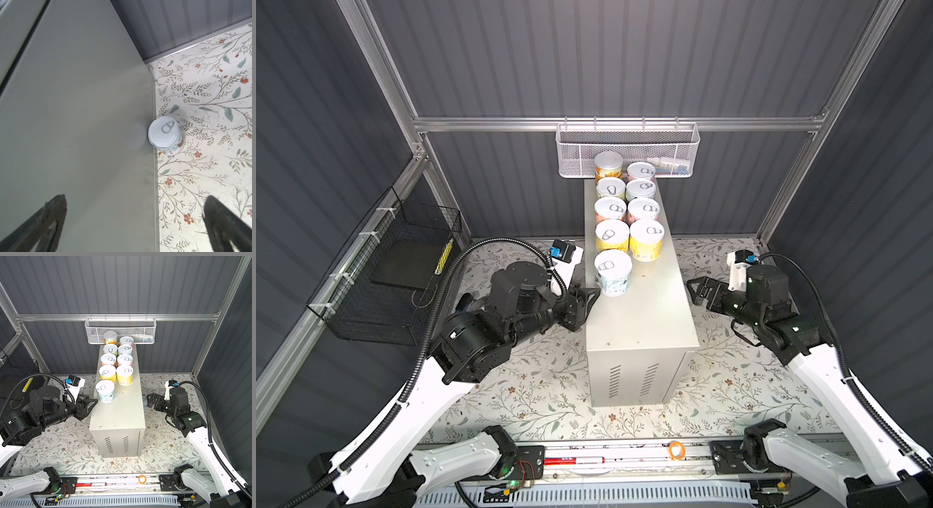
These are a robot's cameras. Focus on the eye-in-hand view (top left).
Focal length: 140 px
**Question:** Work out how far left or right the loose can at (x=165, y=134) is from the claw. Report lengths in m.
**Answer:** Maybe 0.073 m right.

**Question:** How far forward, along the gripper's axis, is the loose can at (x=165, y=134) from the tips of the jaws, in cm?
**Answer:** I'd say 21.4 cm.

